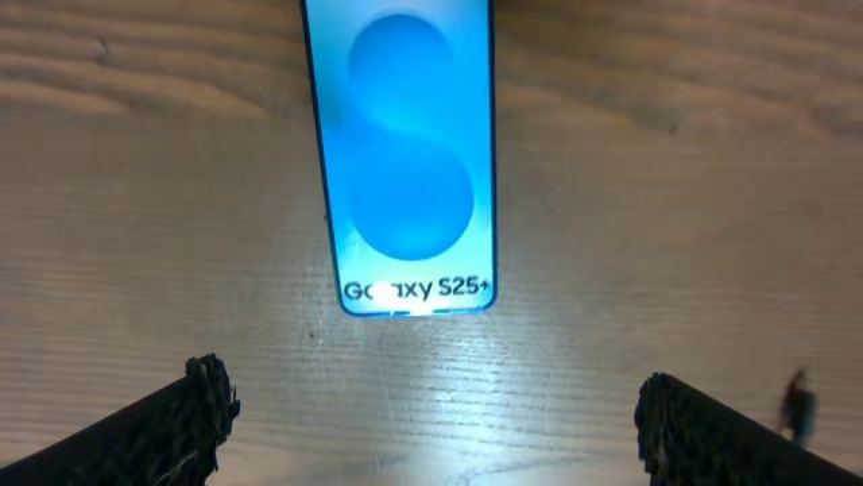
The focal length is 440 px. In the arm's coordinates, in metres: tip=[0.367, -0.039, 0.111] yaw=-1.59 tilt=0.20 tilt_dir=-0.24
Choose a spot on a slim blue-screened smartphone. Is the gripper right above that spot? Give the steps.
Slim blue-screened smartphone: pixel (399, 51)
Where the gripper would land: (422, 256)
Error right in the picture ~ -0.010 m
Error up in the picture ~ 0.086 m
Picture right, in the arm's axes = (cos(yaw), sin(yaw)) = (cos(-1.59), sin(-1.59)) = (-0.019, -1.000)
Picture up, in the arm's axes = (-sin(yaw), cos(yaw)) = (1.000, -0.019)
Move = error right * picture right + error up * picture up = -0.010 * (-0.019, -1.000) + 0.086 * (1.000, -0.019) = (0.086, 0.008) m
Target = tip + move = (0.367, -0.039) + (0.086, 0.008) = (0.453, -0.031) m
Distance to move = sqrt(0.086**2 + 0.008**2) = 0.086 m
Lined up (within 0.02 m)? 0.086 >= 0.02, so no
